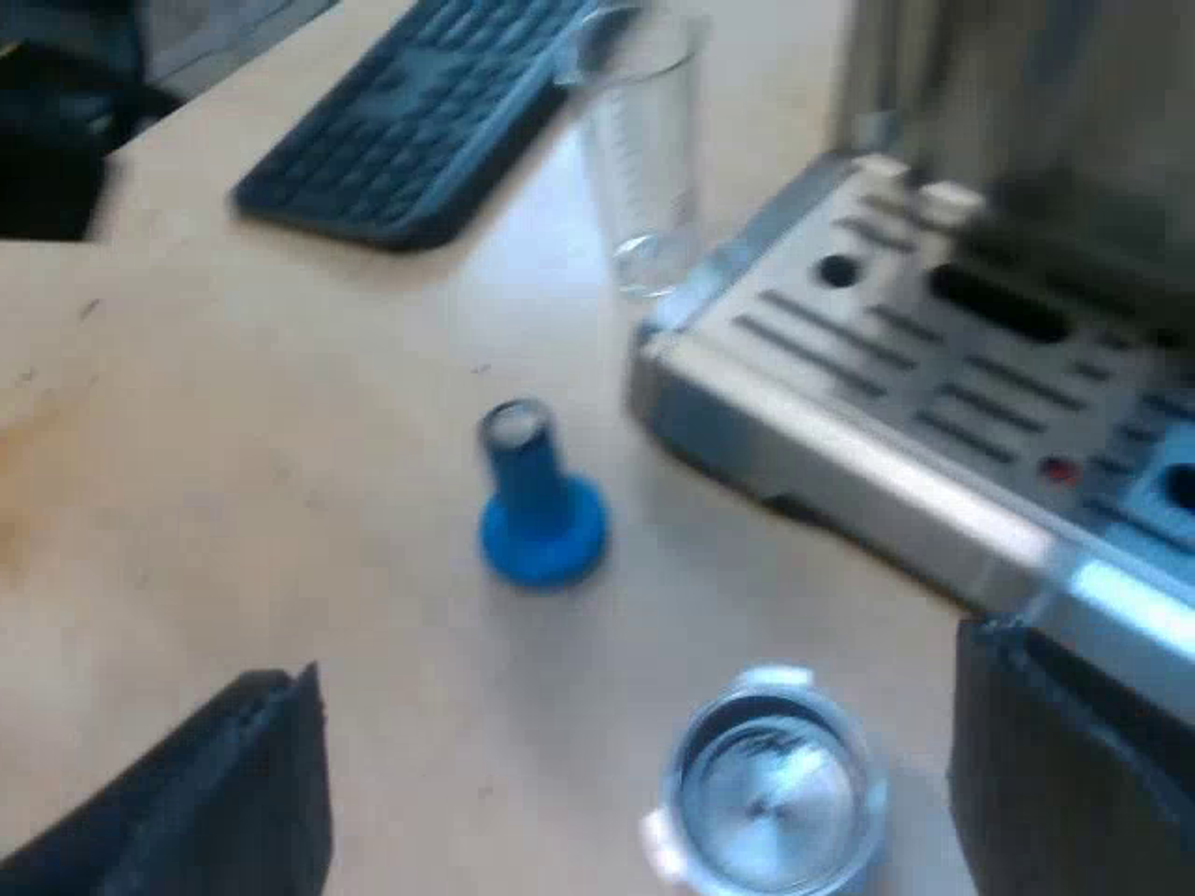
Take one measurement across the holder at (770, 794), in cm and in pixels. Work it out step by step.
Real size ~ 5.9 cm
Edge pixels: (667, 780), (887, 780)
Apparent size = 887 - 667 = 220 px
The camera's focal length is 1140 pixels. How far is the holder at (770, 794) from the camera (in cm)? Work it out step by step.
Distance = focal length * real size / apparent size = 1140 * 5.9 / 220 = 30.6 cm
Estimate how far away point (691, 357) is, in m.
0.42
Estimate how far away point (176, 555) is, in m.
0.47
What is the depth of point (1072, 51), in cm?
37.6
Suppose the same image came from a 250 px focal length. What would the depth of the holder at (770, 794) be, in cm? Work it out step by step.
Distance = focal length * real size / apparent size = 250 * 5.9 / 220 = 6.7 cm
